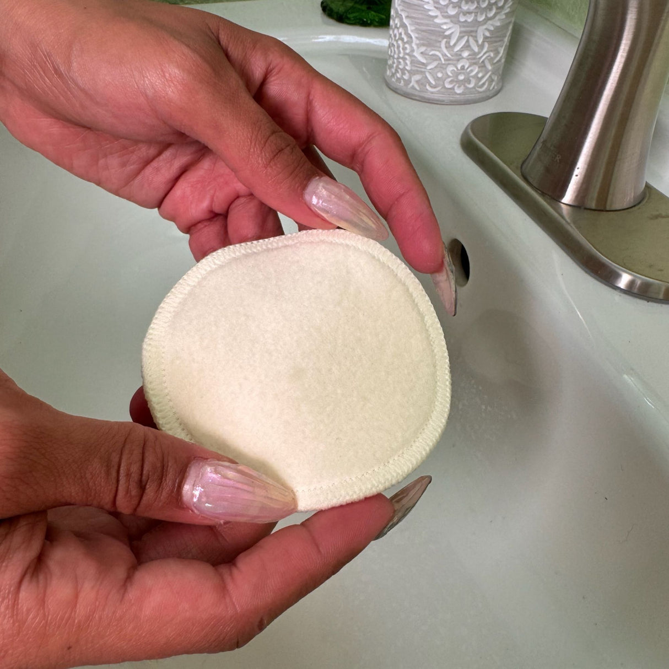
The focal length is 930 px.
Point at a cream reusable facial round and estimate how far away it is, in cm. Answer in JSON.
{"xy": [303, 364], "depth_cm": 23.5}
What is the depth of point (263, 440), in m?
0.225
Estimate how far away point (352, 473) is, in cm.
22.8
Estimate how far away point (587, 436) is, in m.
0.262
